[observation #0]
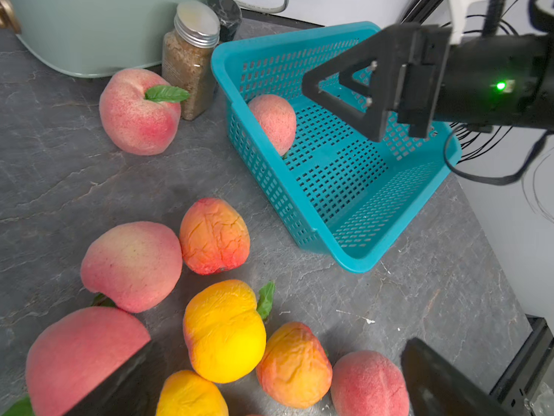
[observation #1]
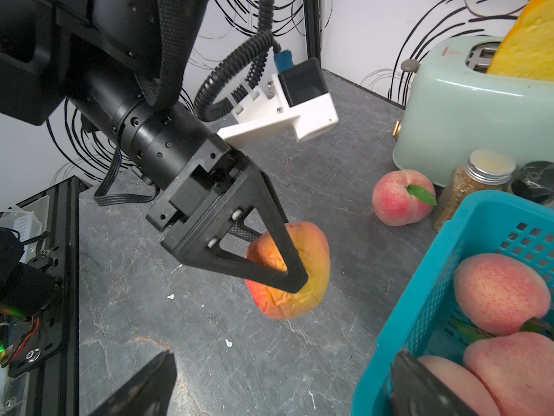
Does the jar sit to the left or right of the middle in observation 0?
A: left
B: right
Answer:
A: left
